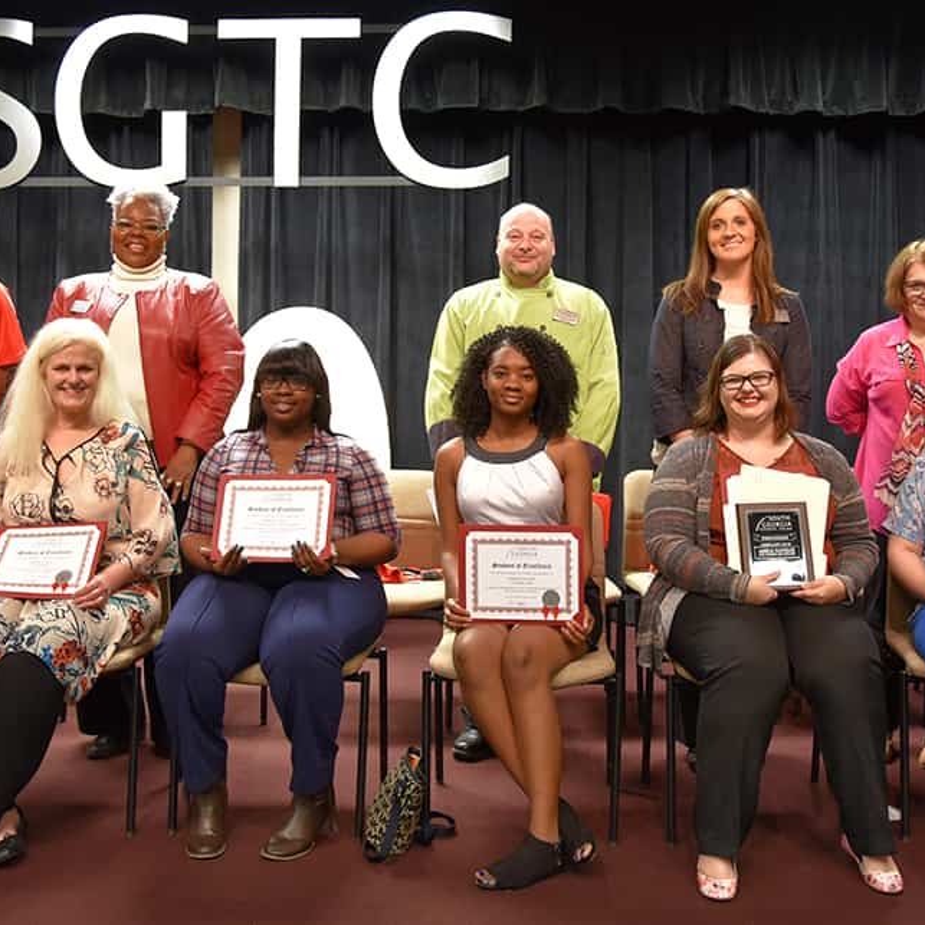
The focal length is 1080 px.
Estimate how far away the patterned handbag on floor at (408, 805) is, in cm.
278.5
